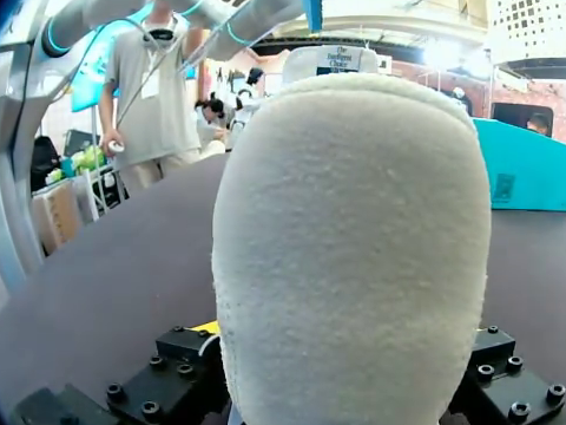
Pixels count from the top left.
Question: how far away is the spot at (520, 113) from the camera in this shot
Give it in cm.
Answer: 313.8 cm.

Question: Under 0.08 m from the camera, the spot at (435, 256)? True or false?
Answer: True.

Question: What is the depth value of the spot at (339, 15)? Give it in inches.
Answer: 184.8 in.

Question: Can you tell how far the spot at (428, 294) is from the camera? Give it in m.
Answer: 0.039 m.

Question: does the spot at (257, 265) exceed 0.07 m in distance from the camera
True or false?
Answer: False.

